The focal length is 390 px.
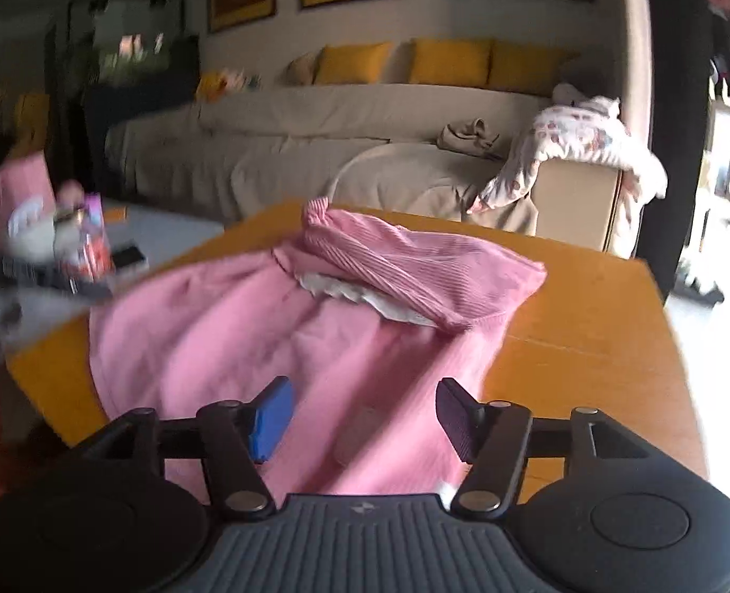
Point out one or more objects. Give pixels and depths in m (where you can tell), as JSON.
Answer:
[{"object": "pink ribbed garment", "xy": [305, 336], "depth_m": 0.300}, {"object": "yellow wooden worktop", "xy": [586, 324], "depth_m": 0.343}, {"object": "beige sofa", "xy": [358, 144]}]

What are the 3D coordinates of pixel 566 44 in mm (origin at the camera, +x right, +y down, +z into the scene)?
(886, -1104, 1307)

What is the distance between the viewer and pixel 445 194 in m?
1.079

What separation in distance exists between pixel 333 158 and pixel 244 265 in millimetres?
1047

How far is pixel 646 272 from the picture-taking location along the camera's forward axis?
1.444ft

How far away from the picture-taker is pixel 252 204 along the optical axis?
58.17 inches

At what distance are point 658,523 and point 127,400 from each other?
0.316 m

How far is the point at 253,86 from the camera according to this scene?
2.255m

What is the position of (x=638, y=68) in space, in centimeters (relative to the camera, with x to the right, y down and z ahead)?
(85.7, -71.2, 86.1)

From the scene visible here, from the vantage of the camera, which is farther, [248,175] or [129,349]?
[248,175]

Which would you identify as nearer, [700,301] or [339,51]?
[700,301]

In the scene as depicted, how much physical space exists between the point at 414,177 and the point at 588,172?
1.712ft

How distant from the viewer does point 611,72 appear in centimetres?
107.4

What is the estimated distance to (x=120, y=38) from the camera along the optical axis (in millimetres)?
2019

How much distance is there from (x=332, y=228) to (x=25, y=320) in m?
0.645

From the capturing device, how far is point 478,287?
0.339 meters

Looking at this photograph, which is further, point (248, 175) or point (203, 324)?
point (248, 175)

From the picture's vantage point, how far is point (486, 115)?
145.7 cm
